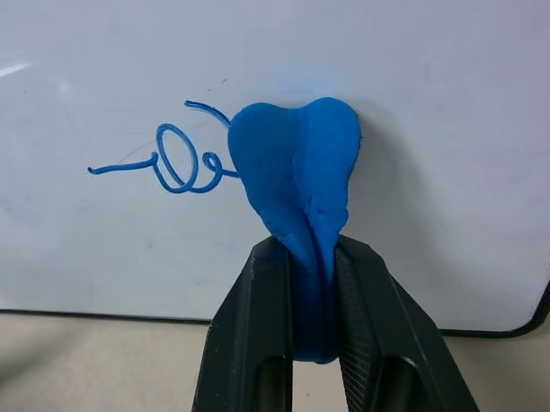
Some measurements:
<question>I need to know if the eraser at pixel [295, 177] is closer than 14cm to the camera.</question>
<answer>Yes.</answer>
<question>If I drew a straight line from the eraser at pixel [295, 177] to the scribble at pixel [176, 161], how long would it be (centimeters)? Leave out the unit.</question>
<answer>5.7</answer>
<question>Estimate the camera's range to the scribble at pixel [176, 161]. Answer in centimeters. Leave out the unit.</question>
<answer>12.9</answer>
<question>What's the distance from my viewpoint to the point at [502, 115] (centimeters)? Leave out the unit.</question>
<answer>10.3</answer>
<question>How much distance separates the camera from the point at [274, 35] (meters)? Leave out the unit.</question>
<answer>0.101</answer>
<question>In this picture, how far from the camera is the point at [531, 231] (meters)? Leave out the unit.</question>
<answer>0.120</answer>
